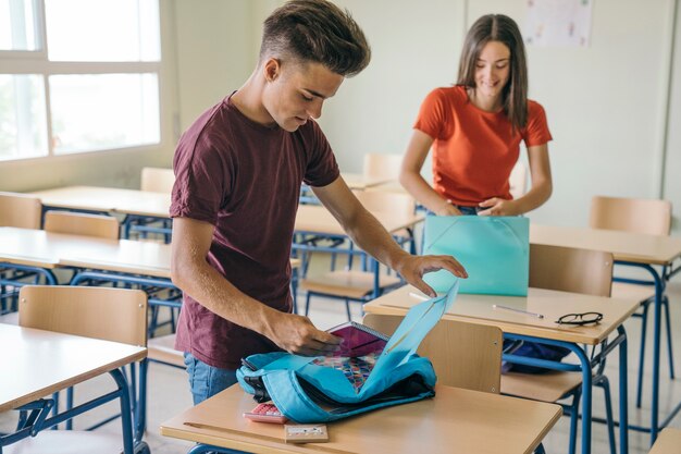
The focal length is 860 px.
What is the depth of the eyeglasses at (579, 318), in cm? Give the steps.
Endpoints: (555, 321), (603, 318)
Physical size ≈ 14.0 cm
Apparent size = √((603 − 555)² + (321 − 318)²) = 48 px
Depth = focal length × physical size ÷ apparent size = 860 × 14.0 ÷ 48 = 250.8 cm
